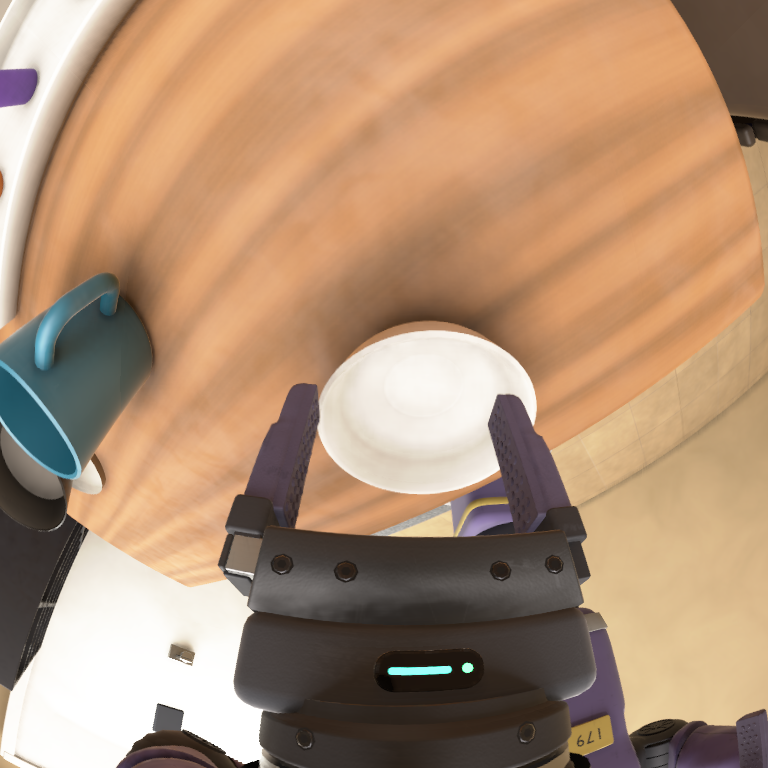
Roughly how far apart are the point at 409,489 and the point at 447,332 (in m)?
0.106

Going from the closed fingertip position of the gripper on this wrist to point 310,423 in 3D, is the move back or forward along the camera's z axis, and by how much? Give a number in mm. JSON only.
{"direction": "back", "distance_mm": 19}

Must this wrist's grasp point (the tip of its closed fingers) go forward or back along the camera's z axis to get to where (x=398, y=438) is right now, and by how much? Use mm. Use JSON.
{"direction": "forward", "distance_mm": 77}

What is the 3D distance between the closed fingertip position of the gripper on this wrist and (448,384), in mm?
66

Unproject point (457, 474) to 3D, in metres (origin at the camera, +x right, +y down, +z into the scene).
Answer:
(0.044, 0.055, 0.194)

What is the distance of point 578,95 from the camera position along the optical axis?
0.095 metres

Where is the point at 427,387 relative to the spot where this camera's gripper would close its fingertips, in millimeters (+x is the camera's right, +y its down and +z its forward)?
(16, -6, 61)

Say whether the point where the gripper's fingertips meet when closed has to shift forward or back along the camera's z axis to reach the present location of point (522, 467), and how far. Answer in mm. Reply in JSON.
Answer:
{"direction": "back", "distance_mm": 34}

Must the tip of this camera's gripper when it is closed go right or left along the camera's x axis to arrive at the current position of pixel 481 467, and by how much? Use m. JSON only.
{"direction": "right", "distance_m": 0.048}

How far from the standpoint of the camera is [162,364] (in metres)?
0.194

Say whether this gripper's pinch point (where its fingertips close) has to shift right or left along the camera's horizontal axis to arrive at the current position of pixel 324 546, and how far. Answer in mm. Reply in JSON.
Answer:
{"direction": "left", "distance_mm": 21}

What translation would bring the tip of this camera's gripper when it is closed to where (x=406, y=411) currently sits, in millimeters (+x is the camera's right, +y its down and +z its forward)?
(5, 8, 72)

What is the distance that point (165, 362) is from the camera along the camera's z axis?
193 millimetres

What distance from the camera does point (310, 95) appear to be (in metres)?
0.106

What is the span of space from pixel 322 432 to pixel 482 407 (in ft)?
0.304

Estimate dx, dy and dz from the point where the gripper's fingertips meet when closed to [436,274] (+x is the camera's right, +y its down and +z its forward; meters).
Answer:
(0.017, -0.062, 0.028)

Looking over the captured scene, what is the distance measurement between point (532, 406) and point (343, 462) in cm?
10.3

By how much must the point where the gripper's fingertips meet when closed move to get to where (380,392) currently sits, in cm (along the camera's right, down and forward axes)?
(-1.1, -0.3, 6.2)

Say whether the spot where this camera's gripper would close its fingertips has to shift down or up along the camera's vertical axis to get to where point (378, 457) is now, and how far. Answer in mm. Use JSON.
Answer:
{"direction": "down", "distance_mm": 36}

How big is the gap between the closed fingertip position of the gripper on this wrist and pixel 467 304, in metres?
0.070
